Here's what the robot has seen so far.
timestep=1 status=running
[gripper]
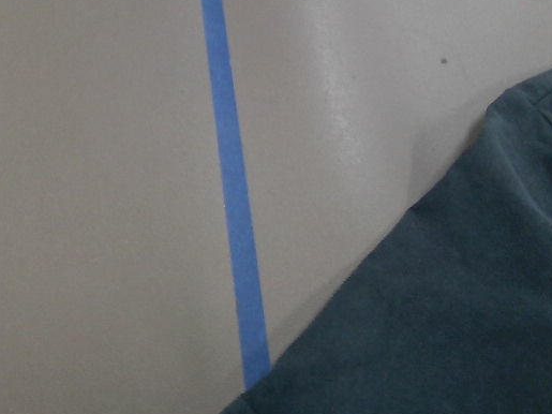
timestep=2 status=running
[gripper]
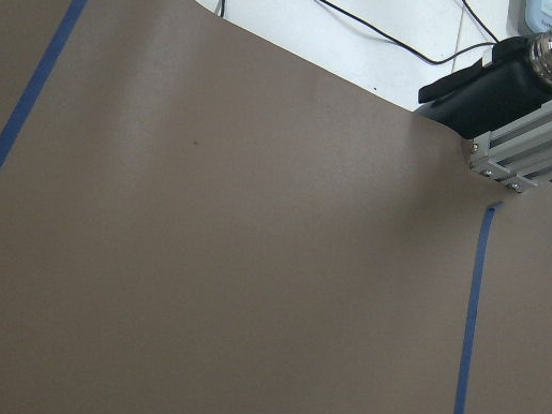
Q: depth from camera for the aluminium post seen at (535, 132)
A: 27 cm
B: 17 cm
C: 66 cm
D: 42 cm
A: D
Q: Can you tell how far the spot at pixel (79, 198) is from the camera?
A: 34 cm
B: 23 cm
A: A
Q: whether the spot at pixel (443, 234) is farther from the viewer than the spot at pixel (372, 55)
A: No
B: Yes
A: A
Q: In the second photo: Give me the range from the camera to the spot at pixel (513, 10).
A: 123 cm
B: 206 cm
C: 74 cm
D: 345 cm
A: C
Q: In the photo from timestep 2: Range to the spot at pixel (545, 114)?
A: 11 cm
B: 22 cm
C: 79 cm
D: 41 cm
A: D
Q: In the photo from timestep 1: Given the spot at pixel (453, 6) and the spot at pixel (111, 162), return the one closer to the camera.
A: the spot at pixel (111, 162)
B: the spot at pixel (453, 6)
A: A
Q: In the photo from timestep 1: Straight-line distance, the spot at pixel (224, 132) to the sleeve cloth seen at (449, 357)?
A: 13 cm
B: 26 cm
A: A
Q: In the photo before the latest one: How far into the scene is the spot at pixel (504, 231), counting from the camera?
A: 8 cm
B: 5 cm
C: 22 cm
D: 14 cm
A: C
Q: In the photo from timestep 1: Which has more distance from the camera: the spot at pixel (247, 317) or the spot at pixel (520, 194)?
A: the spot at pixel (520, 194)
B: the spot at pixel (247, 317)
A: A
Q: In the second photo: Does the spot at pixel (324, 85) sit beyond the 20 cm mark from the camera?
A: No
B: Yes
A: B
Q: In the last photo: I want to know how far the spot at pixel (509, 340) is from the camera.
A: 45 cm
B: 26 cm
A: A
